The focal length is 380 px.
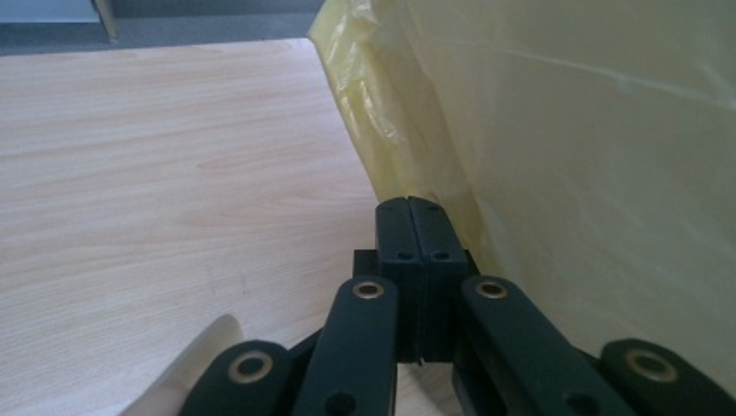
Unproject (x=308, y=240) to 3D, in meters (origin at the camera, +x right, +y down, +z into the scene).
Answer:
(-0.048, 0.025, 0.300)

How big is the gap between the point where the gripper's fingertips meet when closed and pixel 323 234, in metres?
0.198

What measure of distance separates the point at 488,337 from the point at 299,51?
453 millimetres

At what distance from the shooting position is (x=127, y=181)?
298mm

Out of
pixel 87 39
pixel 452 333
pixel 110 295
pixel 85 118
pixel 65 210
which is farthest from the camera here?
pixel 87 39

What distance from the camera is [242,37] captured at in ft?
4.786

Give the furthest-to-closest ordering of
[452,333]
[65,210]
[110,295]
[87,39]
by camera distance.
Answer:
[87,39] > [65,210] > [110,295] > [452,333]

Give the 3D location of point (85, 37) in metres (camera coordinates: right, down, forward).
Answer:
(-0.956, -0.580, 1.265)

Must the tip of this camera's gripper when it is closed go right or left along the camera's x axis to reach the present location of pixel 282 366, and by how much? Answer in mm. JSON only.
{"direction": "left", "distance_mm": 23}

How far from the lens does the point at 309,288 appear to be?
0.908 feet

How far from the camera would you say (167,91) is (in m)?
0.366

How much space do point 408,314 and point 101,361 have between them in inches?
9.08

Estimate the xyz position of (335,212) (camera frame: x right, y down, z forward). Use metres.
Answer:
(-0.028, 0.003, 0.321)

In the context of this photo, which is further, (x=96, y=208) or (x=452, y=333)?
(x=96, y=208)

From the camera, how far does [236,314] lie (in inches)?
10.07

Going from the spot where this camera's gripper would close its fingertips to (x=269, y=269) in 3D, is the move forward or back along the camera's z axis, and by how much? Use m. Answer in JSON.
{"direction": "forward", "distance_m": 0.166}

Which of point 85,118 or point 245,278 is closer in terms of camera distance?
point 245,278

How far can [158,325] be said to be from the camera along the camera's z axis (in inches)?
9.50

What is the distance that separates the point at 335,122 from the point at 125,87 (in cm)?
20.3

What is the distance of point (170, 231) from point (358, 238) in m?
0.143

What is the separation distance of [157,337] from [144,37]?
146.9 cm

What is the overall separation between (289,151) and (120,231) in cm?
15.0

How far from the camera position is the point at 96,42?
1269 millimetres

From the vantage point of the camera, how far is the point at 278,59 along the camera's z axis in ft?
1.417

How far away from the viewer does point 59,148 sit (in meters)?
0.304

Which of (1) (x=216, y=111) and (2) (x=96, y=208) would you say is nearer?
(2) (x=96, y=208)

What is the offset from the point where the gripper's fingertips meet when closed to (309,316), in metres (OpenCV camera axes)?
(-0.051, 0.069, 0.152)
